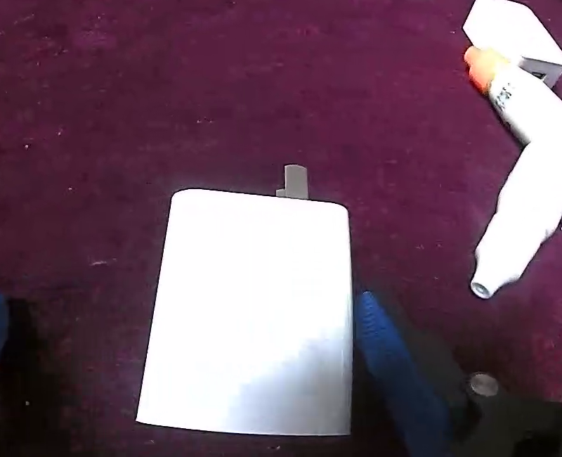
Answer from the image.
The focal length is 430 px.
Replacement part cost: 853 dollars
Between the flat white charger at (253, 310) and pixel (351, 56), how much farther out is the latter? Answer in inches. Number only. 2.9
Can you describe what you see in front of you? I see a flat white block with a metal prong on a dark maroon cloth, with some white items at the upper right, one of them with an orange tip, and a blue and black gripper finger near the bottom.
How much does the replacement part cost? The replacement part costs 853 dollars.
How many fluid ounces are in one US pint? 16 fluid ounces
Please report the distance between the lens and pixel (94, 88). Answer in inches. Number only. 5.6
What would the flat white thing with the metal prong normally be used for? Charging electronic devices
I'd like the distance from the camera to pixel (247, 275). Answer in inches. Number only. 4.1
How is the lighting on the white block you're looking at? It is brightly lit and looks washed out, with a greyish shadow near the bottom.
